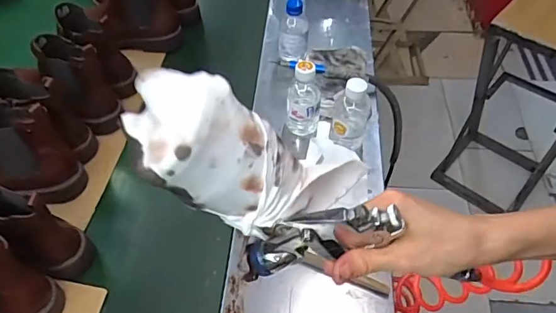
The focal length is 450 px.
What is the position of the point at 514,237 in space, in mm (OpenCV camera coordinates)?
(173, 60, 333)

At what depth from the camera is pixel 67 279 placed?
667 mm

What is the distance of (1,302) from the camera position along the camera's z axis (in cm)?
56.7

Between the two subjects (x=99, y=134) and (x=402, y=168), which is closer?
(x=99, y=134)

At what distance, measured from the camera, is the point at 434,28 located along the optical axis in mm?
2434

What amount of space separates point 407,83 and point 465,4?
0.691 meters

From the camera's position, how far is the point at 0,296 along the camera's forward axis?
55.5 cm

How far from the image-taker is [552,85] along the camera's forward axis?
206.3 centimetres

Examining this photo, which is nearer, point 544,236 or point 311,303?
point 544,236

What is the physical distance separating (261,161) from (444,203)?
149.0 centimetres

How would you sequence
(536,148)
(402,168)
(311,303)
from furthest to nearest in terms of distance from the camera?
(402,168) > (536,148) > (311,303)

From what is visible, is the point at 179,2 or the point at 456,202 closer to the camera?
the point at 179,2

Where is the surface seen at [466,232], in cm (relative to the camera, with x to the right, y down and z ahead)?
(13.8, 5.6, 33.3)

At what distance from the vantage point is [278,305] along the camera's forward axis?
608mm

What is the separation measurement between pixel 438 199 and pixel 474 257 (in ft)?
4.653

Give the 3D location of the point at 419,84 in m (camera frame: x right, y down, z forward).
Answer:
(0.660, -0.335, 2.113)

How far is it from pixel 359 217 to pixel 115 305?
0.486 m

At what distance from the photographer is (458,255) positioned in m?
0.330

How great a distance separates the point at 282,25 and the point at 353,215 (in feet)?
2.624

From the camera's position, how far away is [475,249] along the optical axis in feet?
1.079

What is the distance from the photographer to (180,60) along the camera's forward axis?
1.056 meters

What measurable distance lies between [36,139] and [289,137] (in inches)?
15.78

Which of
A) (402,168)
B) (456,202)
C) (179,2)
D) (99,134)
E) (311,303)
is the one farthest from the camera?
(402,168)
